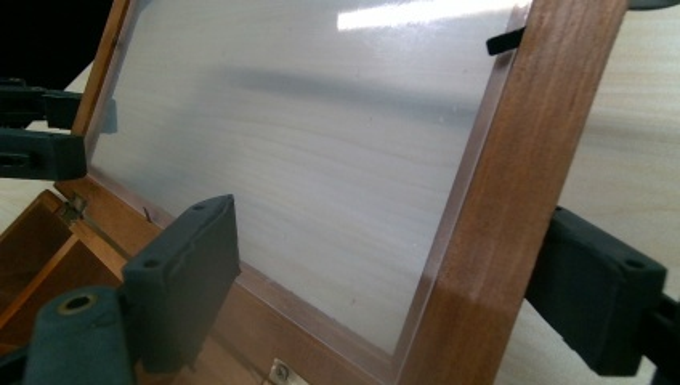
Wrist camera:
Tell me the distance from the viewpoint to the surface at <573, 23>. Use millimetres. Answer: Roughly 69 mm from the viewpoint.
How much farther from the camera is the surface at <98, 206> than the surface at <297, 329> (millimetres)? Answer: The surface at <98, 206> sits 91 mm further back.
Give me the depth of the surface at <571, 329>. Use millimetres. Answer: Its depth is about 71 mm.
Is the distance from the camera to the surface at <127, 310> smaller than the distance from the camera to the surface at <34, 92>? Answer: yes
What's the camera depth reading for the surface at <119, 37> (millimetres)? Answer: 217 mm or so.
